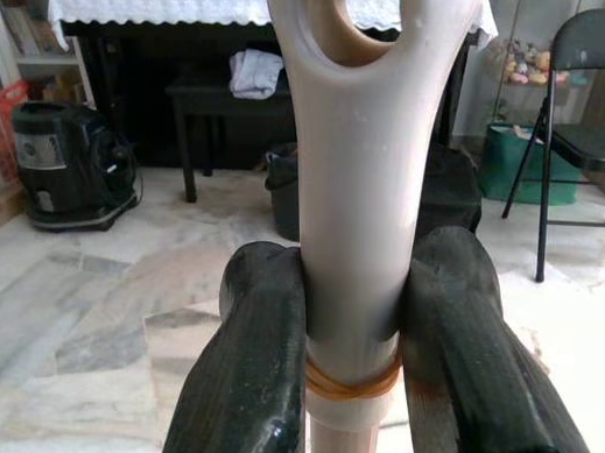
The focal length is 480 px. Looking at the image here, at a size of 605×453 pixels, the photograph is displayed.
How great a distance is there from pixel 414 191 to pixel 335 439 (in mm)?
68

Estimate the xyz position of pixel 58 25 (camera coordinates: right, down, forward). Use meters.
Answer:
(-0.780, -0.646, 1.565)

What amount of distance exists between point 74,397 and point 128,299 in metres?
0.329

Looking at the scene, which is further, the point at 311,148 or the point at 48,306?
the point at 48,306

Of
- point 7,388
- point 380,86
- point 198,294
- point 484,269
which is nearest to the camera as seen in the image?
point 380,86

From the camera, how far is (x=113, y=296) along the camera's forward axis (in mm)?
1330

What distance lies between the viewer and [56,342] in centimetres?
117.6

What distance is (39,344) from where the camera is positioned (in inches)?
46.15

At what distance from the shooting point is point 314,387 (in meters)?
0.098

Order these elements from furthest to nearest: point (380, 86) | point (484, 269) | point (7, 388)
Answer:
point (7, 388) > point (484, 269) > point (380, 86)

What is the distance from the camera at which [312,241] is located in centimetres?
8.4

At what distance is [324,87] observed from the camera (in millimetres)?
68

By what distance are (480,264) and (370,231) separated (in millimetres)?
27

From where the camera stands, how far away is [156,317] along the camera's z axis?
49.37 inches

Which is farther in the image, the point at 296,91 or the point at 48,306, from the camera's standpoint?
the point at 48,306

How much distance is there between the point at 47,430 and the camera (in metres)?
0.968

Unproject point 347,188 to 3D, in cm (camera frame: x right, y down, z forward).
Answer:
(0.7, -0.6, 7.5)

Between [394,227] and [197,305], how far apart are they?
1270 mm

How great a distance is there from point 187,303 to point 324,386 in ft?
4.136

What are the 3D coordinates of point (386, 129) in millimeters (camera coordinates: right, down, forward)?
(12, -14, 69)

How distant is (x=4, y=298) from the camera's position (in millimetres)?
1321
